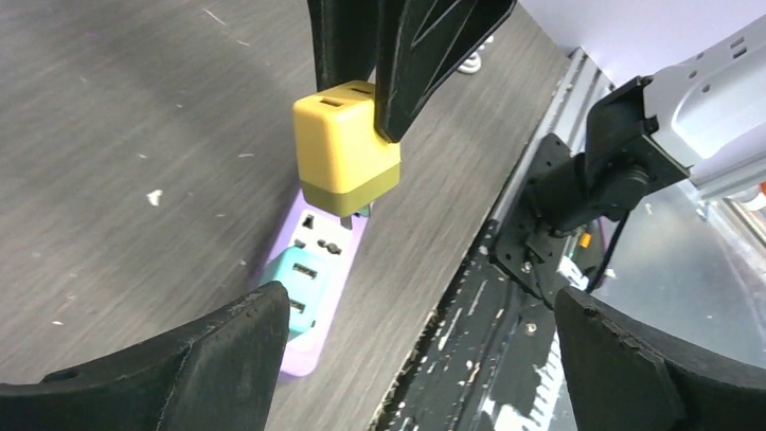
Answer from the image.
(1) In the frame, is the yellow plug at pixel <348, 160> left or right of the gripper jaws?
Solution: left
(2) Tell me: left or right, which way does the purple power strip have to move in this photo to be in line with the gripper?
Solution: right
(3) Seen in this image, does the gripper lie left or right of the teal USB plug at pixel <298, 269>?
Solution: right
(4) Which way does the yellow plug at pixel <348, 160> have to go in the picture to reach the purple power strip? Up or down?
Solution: down
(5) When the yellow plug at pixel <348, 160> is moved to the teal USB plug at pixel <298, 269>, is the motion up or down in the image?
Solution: down
